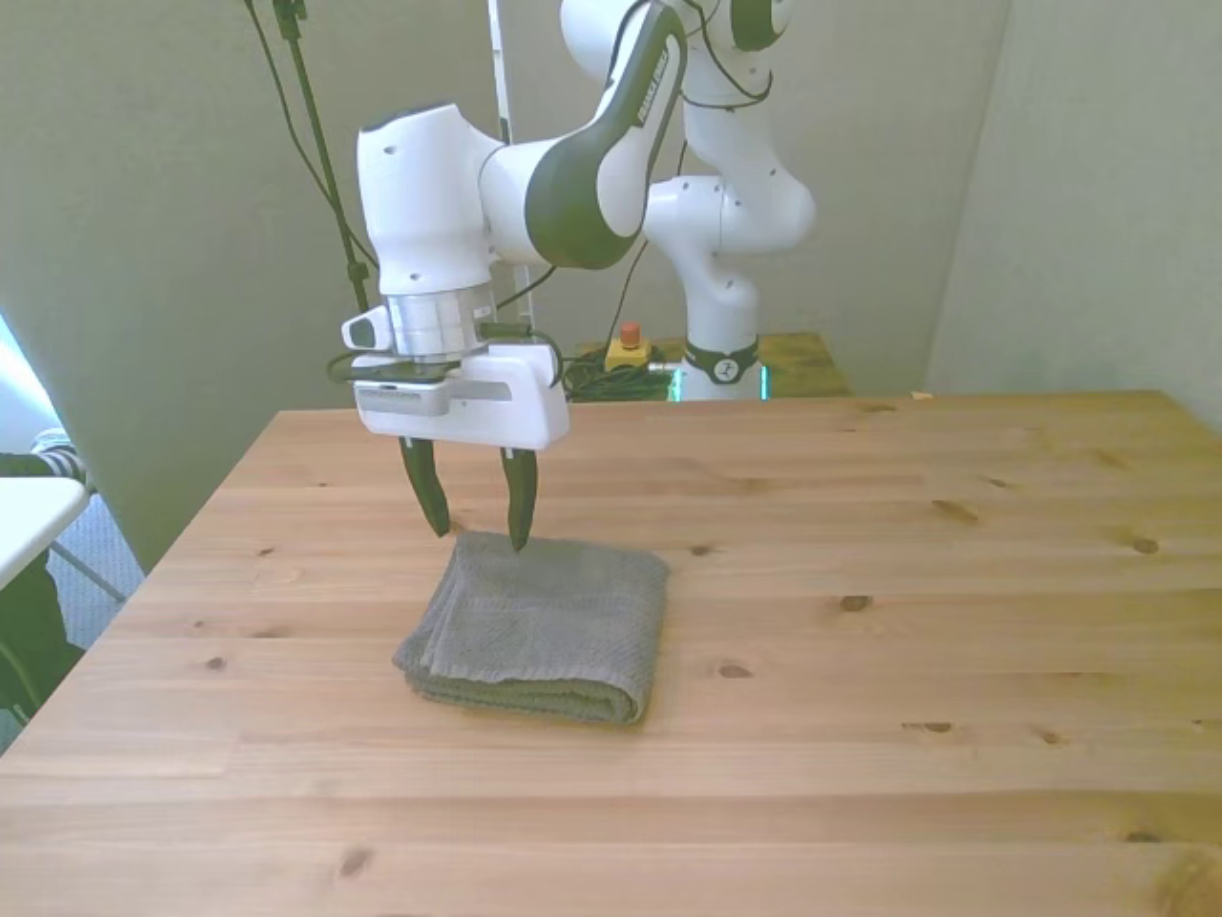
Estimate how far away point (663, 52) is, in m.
0.611
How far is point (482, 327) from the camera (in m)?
0.581
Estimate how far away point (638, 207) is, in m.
0.574
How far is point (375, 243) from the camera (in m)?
0.556
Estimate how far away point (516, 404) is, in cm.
57.7
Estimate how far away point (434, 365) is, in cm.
58.7
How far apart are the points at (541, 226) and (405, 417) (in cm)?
20.2
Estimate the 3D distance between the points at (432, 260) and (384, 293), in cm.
4.8
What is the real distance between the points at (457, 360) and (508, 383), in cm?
5.0
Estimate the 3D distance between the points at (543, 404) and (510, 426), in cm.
3.6
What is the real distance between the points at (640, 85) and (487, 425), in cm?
29.0
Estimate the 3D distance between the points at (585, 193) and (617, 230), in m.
0.038
